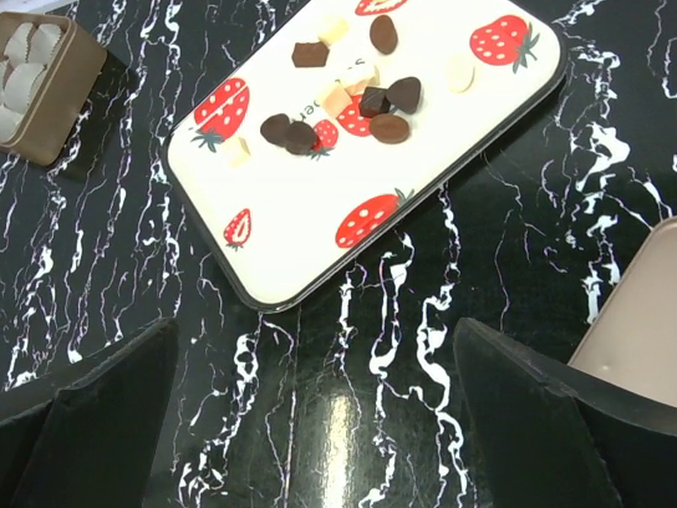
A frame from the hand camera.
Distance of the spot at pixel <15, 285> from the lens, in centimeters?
58.8 centimeters
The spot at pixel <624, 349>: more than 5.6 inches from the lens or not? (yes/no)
yes
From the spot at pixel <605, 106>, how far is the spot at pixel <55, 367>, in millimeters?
595 millimeters
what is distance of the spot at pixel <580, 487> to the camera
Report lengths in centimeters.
7.9 centimeters
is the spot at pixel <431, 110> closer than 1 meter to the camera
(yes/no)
yes
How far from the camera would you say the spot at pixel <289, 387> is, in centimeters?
41.9 centimeters
